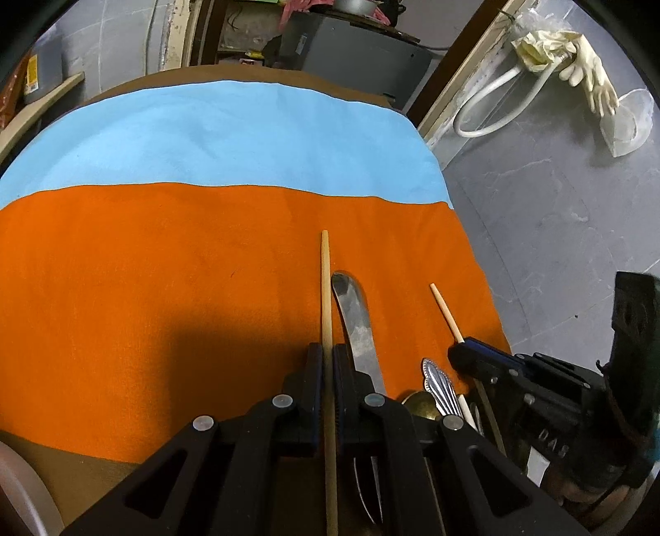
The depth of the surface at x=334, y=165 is 0.178 m.
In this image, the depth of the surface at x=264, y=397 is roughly 0.100 m.
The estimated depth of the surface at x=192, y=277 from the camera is 0.110 m.
